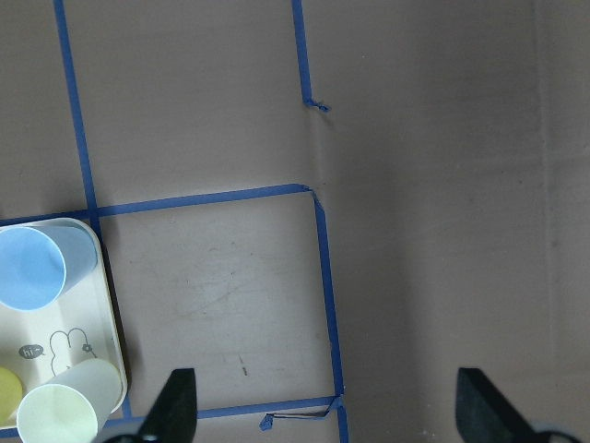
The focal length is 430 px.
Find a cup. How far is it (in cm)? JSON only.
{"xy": [43, 258], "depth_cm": 44.8}
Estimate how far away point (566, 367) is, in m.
0.47
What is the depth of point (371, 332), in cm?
46.6
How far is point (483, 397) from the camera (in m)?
0.12
